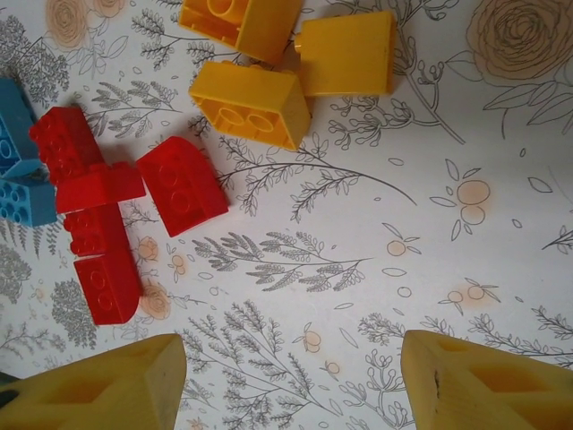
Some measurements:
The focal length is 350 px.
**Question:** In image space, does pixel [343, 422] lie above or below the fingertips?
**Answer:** In the 2D image, pixel [343, 422] is below the fingertips.

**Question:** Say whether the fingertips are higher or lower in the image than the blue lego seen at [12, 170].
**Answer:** The fingertips are lower in the image.

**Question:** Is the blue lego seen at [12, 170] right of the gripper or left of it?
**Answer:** Going by the photo, left.

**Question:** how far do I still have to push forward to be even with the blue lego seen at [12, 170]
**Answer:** That'd be 17.2 centimetres.

